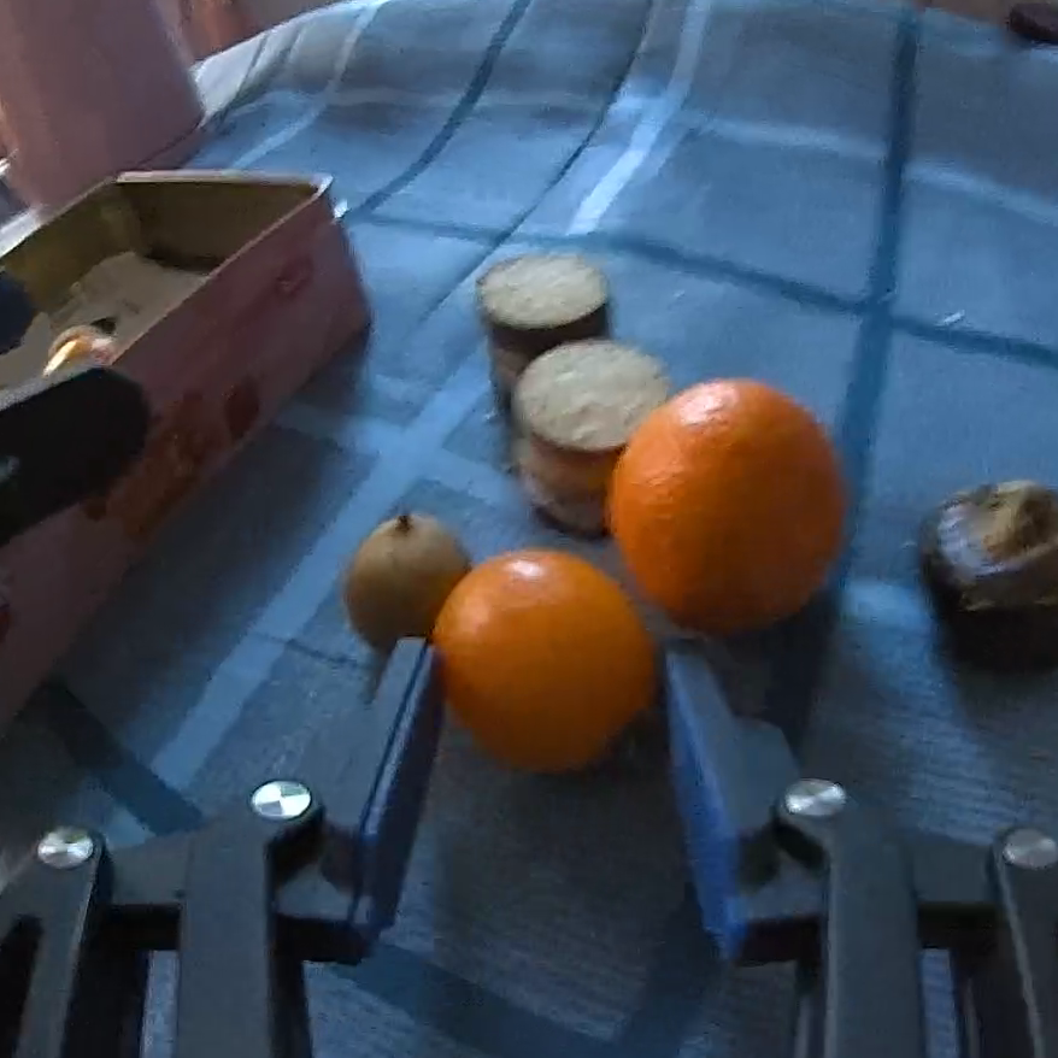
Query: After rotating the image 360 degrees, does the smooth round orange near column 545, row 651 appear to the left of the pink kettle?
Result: no
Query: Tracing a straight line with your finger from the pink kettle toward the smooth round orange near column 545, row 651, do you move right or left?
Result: right
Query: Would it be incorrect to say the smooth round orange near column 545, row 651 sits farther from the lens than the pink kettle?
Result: yes
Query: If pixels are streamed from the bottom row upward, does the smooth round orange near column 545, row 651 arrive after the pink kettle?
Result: no
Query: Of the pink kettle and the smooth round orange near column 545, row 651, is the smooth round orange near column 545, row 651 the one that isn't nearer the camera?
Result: no
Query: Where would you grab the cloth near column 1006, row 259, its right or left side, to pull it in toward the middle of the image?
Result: left
